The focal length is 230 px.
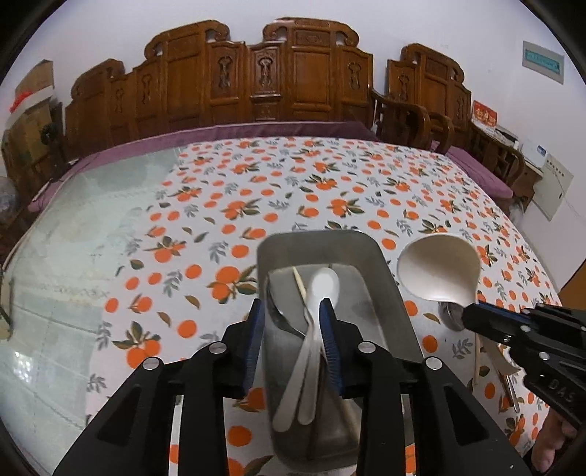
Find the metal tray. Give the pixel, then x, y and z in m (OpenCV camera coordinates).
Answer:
(388,278), at (0.090, 0.027, 0.197)

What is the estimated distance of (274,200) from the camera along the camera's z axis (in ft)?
1.163

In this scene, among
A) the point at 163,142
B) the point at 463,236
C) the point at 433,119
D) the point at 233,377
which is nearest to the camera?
the point at 233,377

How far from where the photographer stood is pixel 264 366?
0.178 m

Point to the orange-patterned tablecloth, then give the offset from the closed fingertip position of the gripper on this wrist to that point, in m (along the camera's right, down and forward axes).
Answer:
(256, 190), offset (-0.061, -0.135, 0.245)

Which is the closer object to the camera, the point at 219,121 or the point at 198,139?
the point at 198,139

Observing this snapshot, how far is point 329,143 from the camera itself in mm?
549

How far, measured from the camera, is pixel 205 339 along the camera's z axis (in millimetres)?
198

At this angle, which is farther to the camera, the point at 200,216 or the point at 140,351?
the point at 200,216

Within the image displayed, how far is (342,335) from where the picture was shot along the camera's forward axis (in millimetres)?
88

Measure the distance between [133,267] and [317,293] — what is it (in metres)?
0.244

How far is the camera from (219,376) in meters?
0.069

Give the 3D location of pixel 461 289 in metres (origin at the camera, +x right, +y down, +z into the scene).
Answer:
(0.114, 0.027, 0.118)

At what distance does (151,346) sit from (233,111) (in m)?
1.193

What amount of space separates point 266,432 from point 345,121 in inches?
51.93

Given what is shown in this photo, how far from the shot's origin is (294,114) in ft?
3.459

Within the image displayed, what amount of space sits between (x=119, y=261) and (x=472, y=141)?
185.8 cm

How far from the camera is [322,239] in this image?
0.236 meters

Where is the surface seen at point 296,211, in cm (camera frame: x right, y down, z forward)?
(0.6, -5.6, 33.6)
